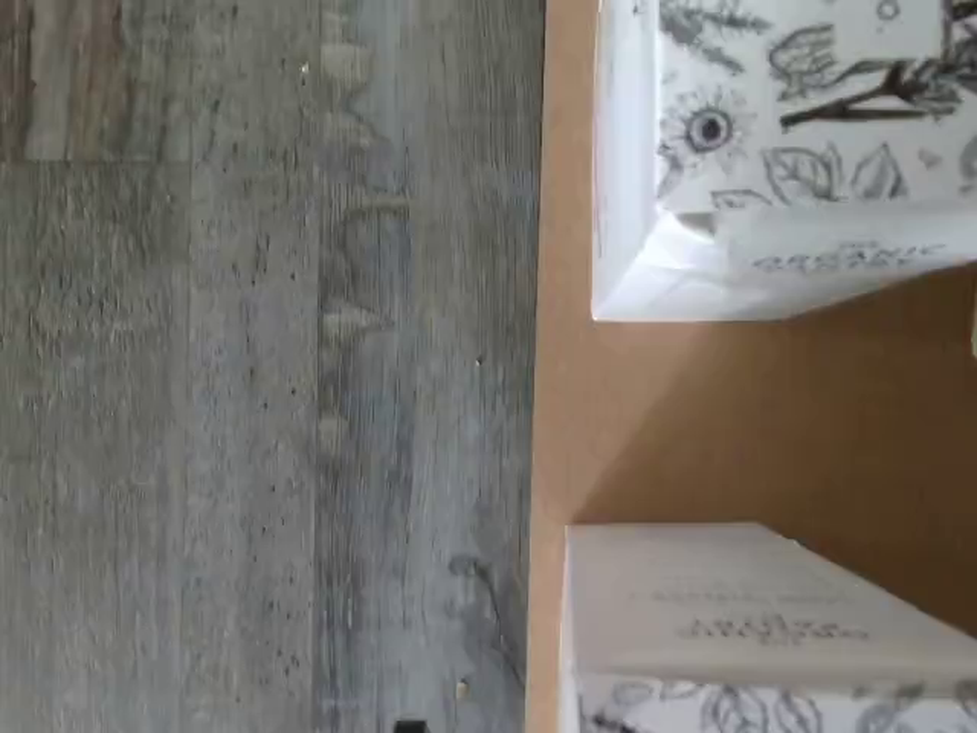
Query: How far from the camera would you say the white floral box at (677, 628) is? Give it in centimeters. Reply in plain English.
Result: About 15.5 centimeters from the camera.
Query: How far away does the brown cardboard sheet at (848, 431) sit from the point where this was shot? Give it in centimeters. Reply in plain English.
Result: The camera is 31.1 centimeters from the brown cardboard sheet at (848, 431).
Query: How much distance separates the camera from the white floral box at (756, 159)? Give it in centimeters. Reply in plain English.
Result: Estimated at 13.1 centimeters.
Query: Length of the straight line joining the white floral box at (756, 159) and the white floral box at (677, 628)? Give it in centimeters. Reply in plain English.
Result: About 7.7 centimeters apart.
